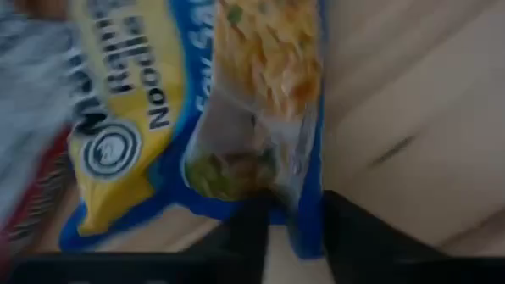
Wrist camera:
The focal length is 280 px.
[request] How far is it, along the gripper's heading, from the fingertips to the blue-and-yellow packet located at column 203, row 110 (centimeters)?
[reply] The blue-and-yellow packet located at column 203, row 110 lies ahead of the gripper tips, along the gripper axis, by 0.5 cm.
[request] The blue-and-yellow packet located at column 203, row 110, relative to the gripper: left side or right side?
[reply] With the gripper as reference, the blue-and-yellow packet located at column 203, row 110 sits to the left.
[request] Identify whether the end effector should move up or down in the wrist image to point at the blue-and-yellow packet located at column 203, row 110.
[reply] For the fingers to point right at the blue-and-yellow packet located at column 203, row 110, the wrist-cam view says move up.
